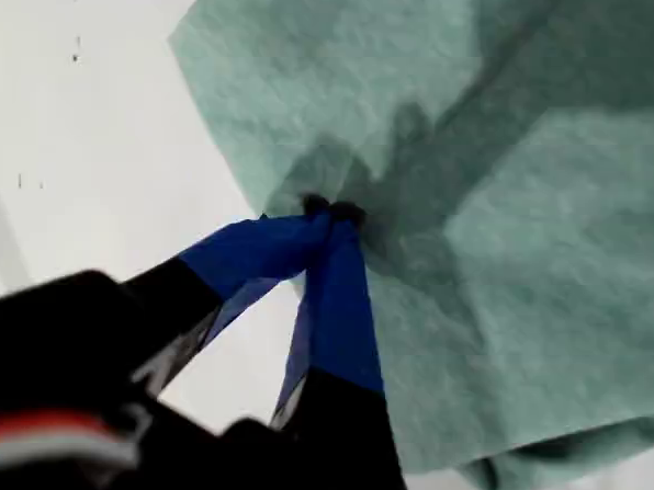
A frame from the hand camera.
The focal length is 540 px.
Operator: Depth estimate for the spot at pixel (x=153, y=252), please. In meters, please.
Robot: 0.253 m
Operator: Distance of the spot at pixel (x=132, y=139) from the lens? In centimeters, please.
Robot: 24.6 cm
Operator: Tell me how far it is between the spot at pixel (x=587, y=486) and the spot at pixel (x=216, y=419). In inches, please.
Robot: 6.2 in
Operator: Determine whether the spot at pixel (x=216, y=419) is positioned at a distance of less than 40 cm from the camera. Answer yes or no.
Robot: yes
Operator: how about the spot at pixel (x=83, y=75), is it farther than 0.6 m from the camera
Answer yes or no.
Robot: no
